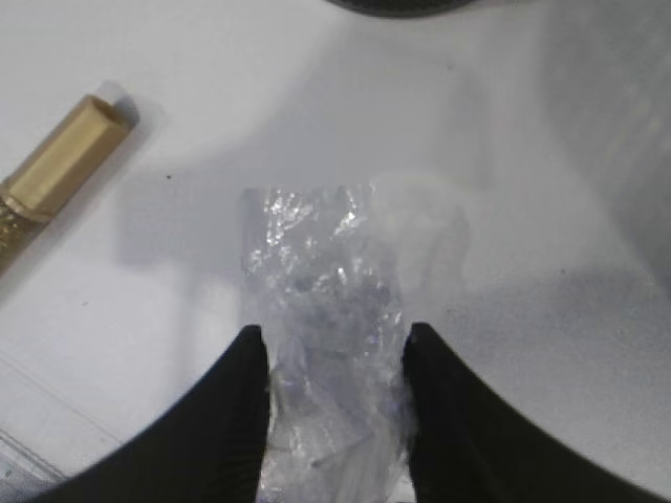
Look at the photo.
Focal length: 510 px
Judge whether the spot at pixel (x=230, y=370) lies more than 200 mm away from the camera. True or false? False
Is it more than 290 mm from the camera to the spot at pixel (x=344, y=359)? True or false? False
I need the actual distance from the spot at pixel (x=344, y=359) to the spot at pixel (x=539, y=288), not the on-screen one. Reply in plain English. It's about 53 mm.
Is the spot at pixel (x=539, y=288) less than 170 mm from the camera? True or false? True
